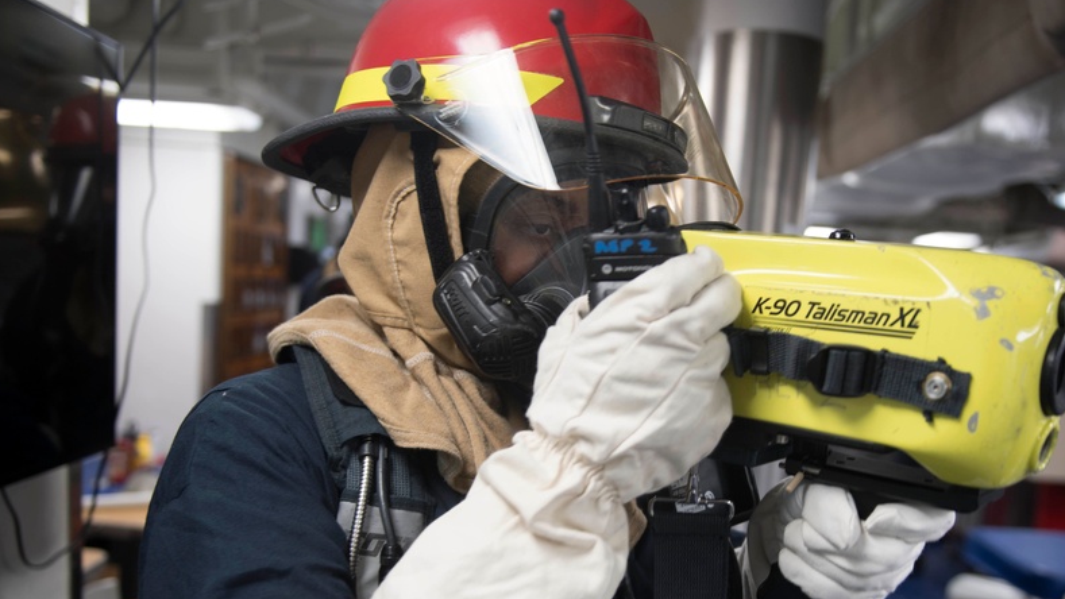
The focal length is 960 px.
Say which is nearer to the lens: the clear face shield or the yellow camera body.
yellow camera body

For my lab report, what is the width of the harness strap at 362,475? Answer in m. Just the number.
0.053

